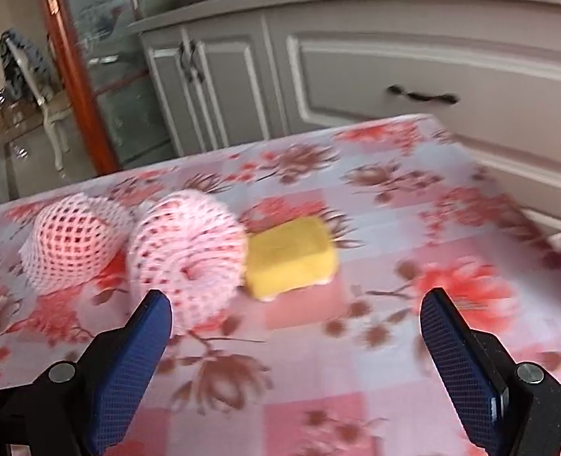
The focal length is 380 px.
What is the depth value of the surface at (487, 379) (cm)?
Approximately 7.2cm.
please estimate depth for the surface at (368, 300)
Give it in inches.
Around 10.1in.
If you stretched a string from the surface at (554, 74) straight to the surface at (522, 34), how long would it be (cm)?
About 7.1cm, straight-line.
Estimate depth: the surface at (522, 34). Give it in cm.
It's roughly 39.2cm from the lens.
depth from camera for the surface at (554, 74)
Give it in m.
Somewhere near 0.391m.
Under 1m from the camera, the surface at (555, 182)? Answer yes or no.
Yes.
